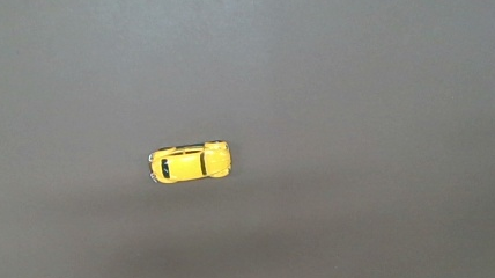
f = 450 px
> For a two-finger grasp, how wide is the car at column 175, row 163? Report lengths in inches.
1.8
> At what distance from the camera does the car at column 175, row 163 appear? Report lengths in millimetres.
582
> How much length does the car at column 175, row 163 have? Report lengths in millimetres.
107
